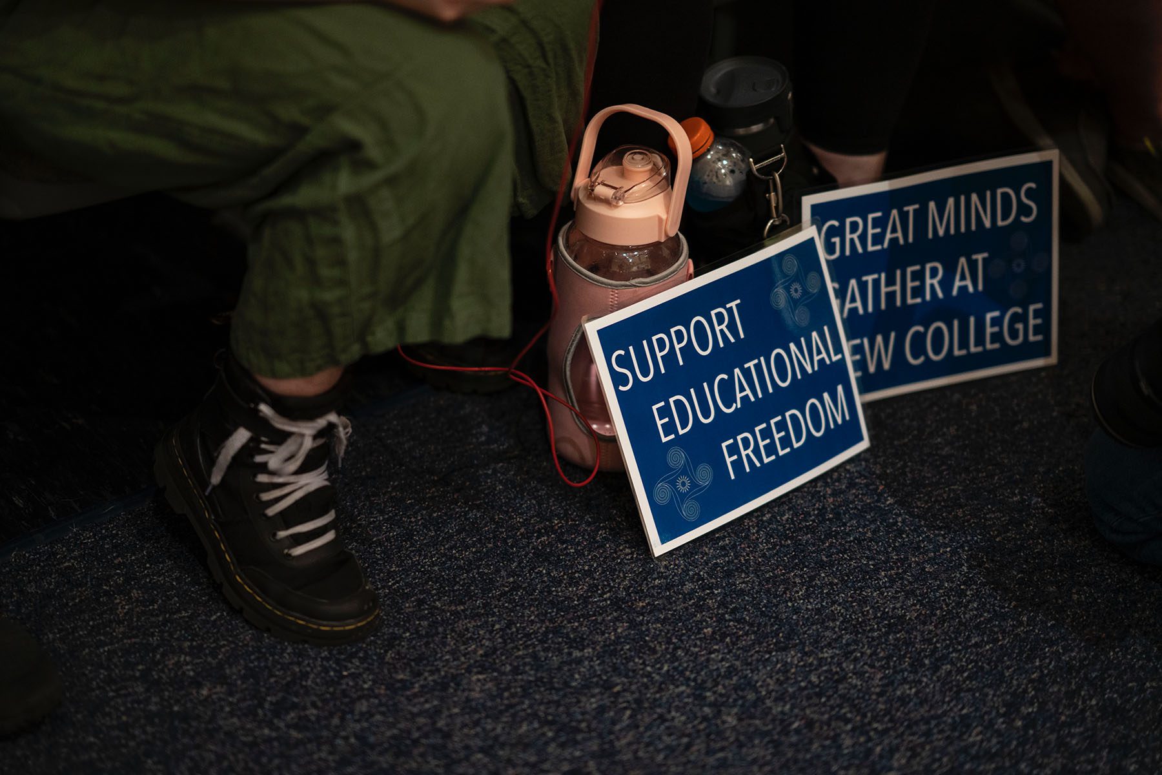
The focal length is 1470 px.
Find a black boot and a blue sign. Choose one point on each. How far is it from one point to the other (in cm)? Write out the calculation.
Black boot: at (268, 508), depth ≈ 115.6 cm
Blue sign: at (729, 391), depth ≈ 125.0 cm
Gap in the image plane ≈ 38.2 cm
Depth gap = 125.0 − 115.6 = 9.4 cm
Straight-line distance = √(gap in the image plane² + depth gap²) = √(38.2² + 9.4²) = 39.3 cm
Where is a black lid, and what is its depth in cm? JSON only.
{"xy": [746, 94], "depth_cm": 129.3}
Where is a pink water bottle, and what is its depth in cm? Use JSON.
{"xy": [611, 268], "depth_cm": 122.3}
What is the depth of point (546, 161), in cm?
117.8
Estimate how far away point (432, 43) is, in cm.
101.3
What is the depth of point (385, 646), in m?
1.16
